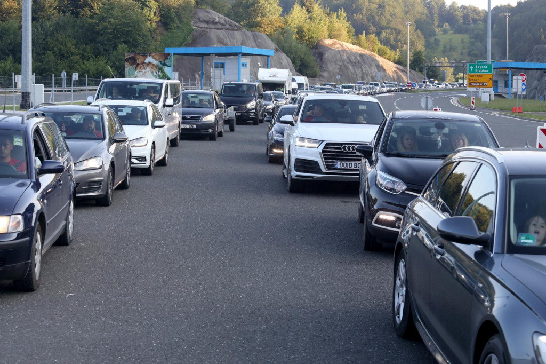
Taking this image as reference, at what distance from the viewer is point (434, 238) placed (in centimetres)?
449

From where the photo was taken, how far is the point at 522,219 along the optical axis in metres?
3.76

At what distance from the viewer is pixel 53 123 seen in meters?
8.43

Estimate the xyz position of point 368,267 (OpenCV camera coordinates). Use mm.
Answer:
(998, 892, 7535)

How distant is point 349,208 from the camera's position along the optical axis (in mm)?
11586

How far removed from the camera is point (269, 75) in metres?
49.0

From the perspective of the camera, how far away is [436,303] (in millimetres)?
4293

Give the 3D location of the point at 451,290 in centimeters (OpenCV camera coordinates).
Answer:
(98, 60, 396)

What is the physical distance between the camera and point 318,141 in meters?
12.4

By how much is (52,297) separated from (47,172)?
132 centimetres

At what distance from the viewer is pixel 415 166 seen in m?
8.40

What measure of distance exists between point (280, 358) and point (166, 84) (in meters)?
17.4

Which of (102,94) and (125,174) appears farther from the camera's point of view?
(102,94)

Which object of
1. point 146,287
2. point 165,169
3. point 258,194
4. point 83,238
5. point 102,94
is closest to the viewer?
point 146,287

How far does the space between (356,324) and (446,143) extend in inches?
163

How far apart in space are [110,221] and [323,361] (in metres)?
5.96

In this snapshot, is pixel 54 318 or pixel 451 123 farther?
pixel 451 123

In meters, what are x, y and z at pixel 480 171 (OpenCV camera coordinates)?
(1.23, -0.06, 4.29)

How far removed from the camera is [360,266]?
298 inches

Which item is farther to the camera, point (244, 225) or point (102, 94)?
point (102, 94)

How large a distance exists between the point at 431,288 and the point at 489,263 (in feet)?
2.93

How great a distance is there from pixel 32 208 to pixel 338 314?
283cm

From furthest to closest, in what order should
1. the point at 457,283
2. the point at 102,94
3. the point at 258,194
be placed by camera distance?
the point at 102,94 → the point at 258,194 → the point at 457,283
